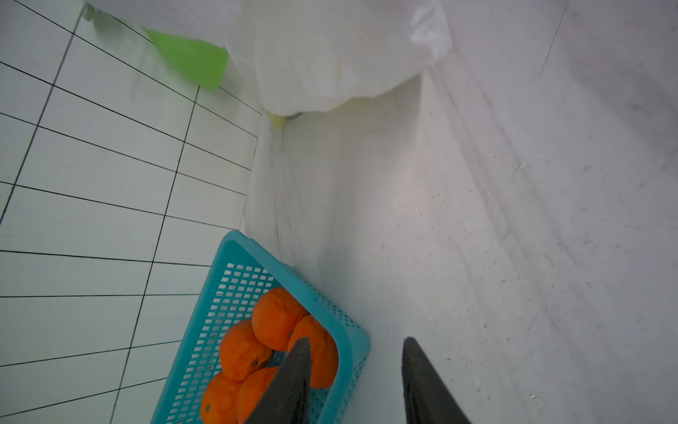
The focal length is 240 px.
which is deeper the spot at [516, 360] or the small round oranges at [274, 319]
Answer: The small round oranges at [274, 319]
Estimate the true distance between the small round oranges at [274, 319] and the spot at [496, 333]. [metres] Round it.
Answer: 0.24 m
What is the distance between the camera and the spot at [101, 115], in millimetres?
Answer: 357 mm
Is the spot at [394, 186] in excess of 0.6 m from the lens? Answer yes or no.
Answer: No
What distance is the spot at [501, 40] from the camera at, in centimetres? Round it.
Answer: 27 cm
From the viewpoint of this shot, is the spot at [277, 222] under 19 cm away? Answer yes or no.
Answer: No
